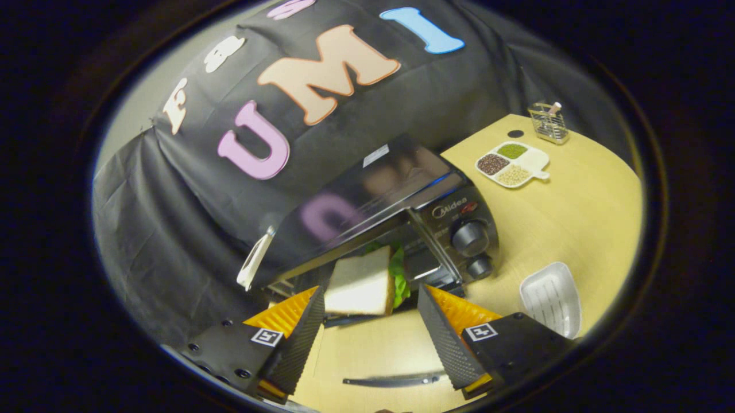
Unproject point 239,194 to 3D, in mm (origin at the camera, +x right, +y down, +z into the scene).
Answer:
(-579, -100, 673)

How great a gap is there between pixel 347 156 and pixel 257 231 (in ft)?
2.004

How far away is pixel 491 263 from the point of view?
0.614 feet

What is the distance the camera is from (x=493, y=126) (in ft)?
1.568

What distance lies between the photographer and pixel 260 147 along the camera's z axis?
55.5 centimetres

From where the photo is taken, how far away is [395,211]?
0.515 feet

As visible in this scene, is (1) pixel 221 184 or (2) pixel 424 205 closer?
(2) pixel 424 205

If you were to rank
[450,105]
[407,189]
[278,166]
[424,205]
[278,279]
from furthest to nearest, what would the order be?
[278,166] > [450,105] > [278,279] > [407,189] > [424,205]

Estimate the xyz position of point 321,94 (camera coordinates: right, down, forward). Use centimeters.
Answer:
(-15.3, -41.3, 44.0)

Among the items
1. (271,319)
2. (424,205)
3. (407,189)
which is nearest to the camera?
(271,319)

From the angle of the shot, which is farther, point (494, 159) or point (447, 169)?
point (494, 159)

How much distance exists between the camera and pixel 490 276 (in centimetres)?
23.0

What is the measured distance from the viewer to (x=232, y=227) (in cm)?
76.5

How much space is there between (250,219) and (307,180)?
0.389 m

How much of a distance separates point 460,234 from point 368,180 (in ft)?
0.472

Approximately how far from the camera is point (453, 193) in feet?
0.447

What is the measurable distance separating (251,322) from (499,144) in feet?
2.023

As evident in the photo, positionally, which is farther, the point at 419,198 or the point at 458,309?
the point at 419,198

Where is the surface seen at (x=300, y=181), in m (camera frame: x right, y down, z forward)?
(-0.270, -0.140, 0.659)

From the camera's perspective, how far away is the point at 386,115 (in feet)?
1.639

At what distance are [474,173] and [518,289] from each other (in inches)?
12.66

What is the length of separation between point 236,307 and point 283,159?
747mm

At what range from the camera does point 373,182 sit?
0.232 m
